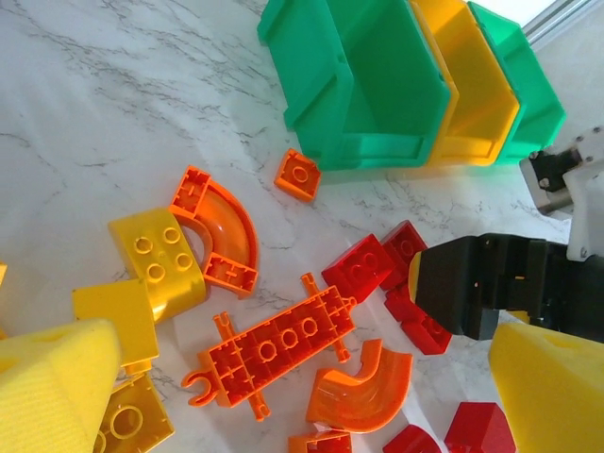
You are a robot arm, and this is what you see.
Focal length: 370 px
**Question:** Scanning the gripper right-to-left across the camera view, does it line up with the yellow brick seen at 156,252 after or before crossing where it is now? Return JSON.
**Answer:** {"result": "after"}

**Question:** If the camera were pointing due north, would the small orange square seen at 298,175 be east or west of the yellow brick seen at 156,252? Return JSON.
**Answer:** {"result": "east"}

